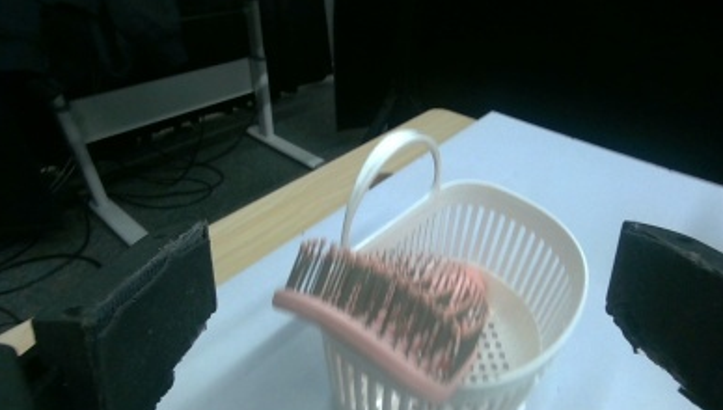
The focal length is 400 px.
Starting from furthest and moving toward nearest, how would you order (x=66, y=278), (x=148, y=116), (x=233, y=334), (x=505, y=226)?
(x=148, y=116) → (x=66, y=278) → (x=233, y=334) → (x=505, y=226)

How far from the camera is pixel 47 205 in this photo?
4.184 ft

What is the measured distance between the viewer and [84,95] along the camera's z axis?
4.350 feet

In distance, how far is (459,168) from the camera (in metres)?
0.493

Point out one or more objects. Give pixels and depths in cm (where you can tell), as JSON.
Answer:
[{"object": "basket", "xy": [528, 263], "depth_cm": 26.9}, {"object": "hairbrush", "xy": [390, 314]}]

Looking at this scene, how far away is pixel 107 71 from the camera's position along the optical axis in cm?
75.6

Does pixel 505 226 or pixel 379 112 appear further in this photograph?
pixel 379 112

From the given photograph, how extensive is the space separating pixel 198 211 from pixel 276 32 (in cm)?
107.7

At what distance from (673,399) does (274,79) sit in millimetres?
2172

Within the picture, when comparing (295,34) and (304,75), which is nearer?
(295,34)

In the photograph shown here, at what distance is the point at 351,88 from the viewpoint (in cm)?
160.1

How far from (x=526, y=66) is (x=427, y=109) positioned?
53.2 cm

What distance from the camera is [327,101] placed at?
2.277 meters

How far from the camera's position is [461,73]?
4.630 feet

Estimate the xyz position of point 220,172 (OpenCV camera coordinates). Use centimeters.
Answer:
(-57.4, -13.3, 166.5)

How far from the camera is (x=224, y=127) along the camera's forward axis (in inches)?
78.18

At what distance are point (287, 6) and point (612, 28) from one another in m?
1.591

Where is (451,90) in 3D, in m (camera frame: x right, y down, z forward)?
(0.335, -0.424, 1.483)
